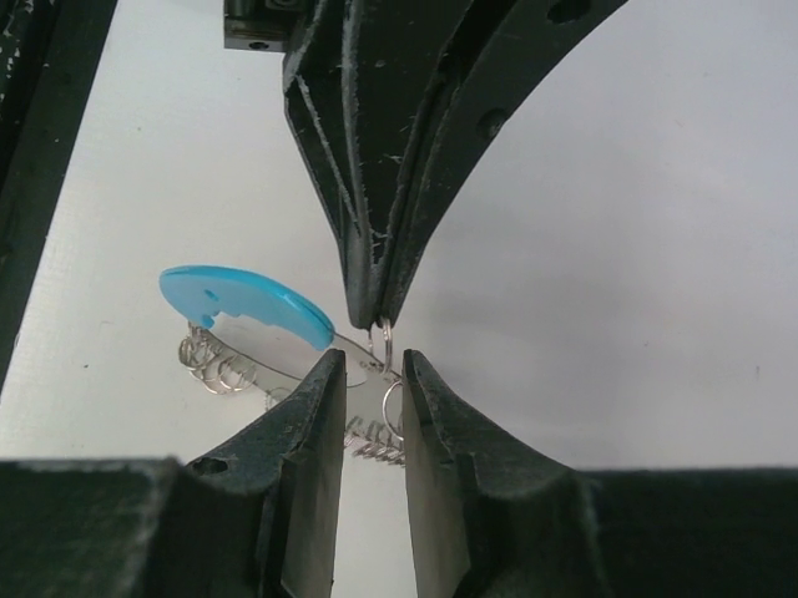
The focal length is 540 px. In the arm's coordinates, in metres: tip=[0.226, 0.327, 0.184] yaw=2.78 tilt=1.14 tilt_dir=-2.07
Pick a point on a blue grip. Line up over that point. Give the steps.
Blue grip: at (207, 292)
Going straight down, the gripper lands at: (287, 395)
Offset right in the image ≈ -0.046 m
Offset up in the image ≈ 0.029 m
Image right, in the arm's axes = (cos(yaw), sin(yaw)) = (cos(2.78), sin(2.78)) = (-0.935, 0.354)
Image up, in the arm's axes = (-sin(yaw), cos(yaw)) = (-0.354, -0.935)
Move = offset right · image right + offset up · image up = -0.046 · (-0.935, 0.354) + 0.029 · (-0.354, -0.935) = (0.033, -0.043) m
Target = tip + move = (0.226, 0.327) + (0.033, -0.043) = (0.259, 0.284) m
Length of the move = √(0.033² + (-0.043)²) = 0.054 m
Lined up to begin with (within 0.02 m)? 0.054 ≥ 0.02, so no
